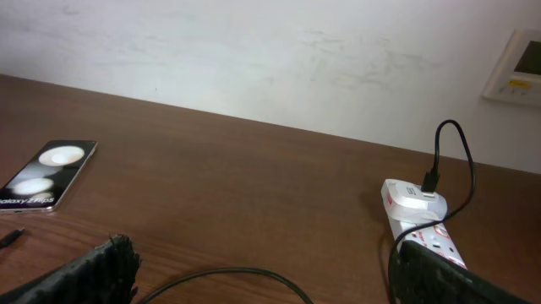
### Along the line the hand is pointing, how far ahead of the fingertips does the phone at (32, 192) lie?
208 millimetres

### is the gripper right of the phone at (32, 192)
yes

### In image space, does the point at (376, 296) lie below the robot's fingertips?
yes

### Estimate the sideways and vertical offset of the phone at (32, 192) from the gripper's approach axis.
left: 291 millimetres, down: 114 millimetres

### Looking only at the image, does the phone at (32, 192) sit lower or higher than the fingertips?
higher

